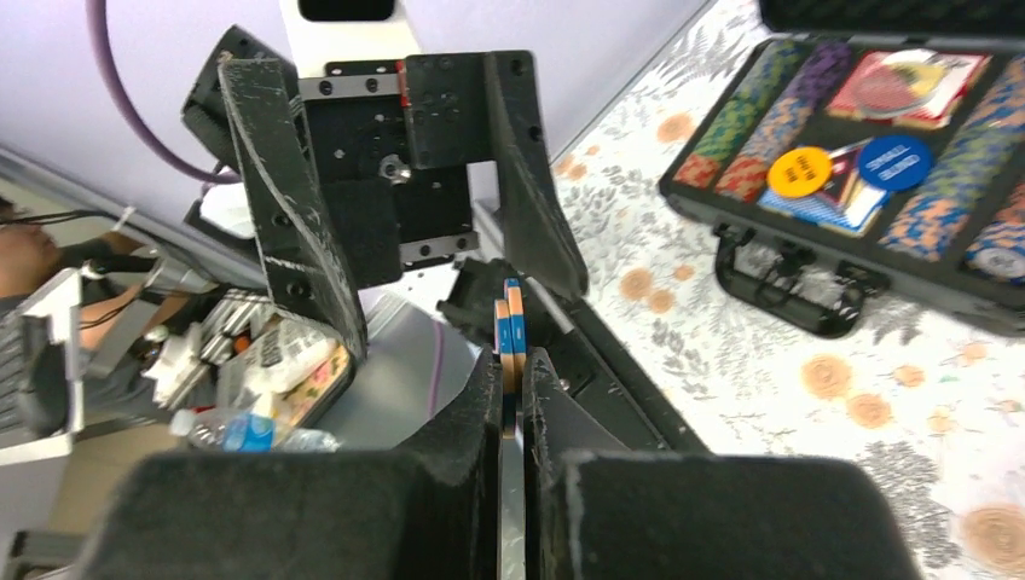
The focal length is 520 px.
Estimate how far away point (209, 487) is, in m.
0.032
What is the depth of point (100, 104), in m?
0.584
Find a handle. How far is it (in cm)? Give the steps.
Pixel: (830, 323)
Edges: (768, 312), (794, 260)
Apparent size = sqrt((794 - 768)^2 + (312 - 260)^2) = 58 px
True size: about 5.0 cm
Depth = focal length * true size / apparent size = 520 * 5.0 / 58 = 44.8 cm
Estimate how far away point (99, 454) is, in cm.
228.0
